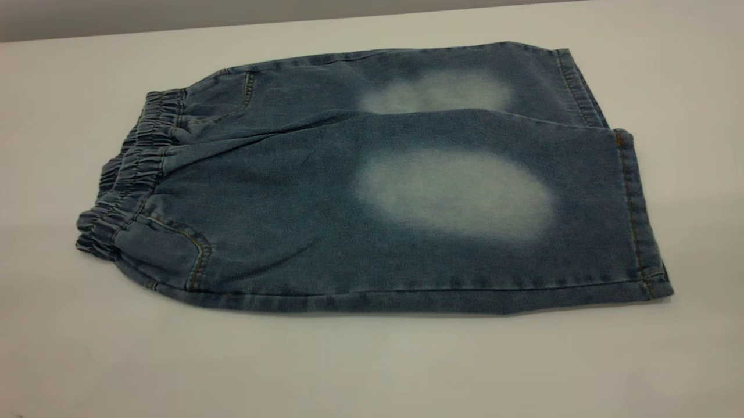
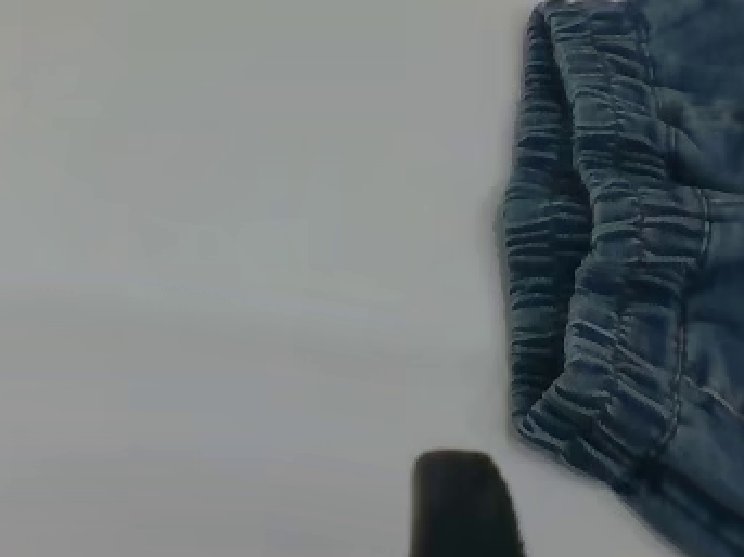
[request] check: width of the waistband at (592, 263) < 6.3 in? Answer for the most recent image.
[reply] Yes.
